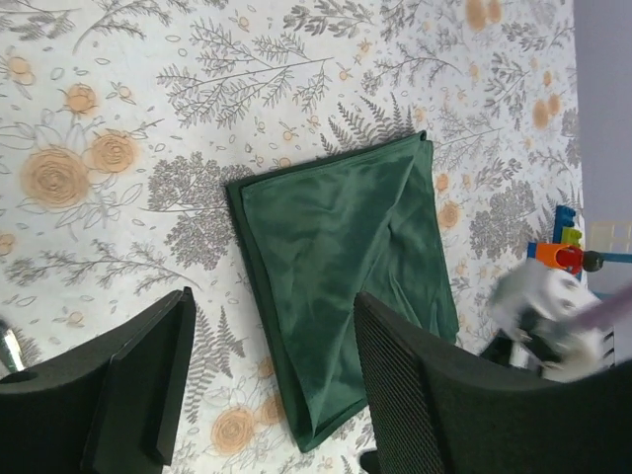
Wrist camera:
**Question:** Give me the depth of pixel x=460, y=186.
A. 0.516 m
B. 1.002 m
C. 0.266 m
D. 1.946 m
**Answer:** A.

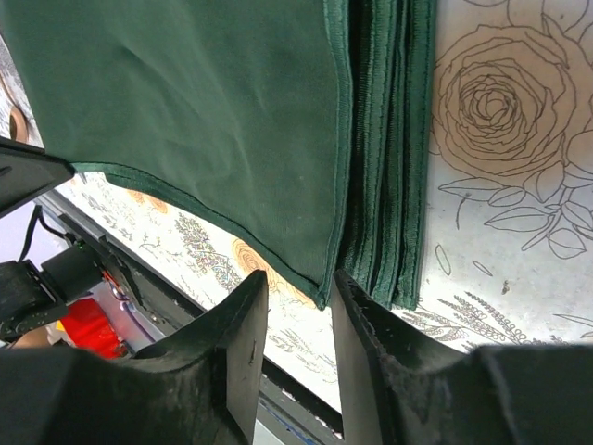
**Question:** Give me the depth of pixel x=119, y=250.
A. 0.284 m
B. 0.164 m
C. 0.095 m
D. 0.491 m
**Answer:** D.

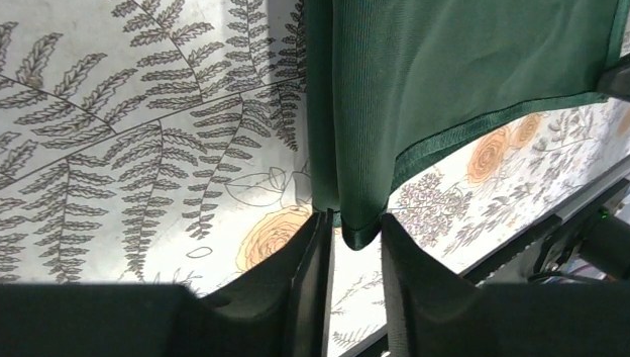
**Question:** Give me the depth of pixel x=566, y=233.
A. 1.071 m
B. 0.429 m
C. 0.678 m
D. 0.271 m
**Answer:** B.

